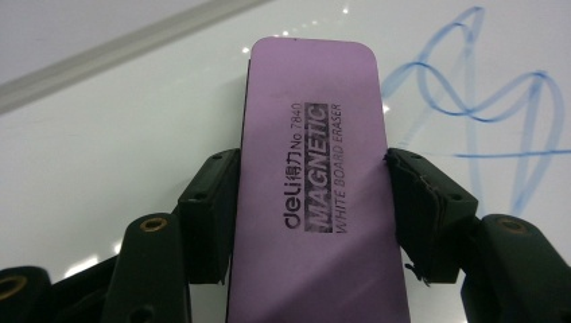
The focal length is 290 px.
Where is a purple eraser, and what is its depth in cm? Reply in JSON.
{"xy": [318, 264], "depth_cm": 7.8}
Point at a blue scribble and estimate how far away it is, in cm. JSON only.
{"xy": [536, 82], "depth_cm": 14.8}
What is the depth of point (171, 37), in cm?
16.0
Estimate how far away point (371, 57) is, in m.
0.105
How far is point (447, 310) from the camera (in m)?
0.108
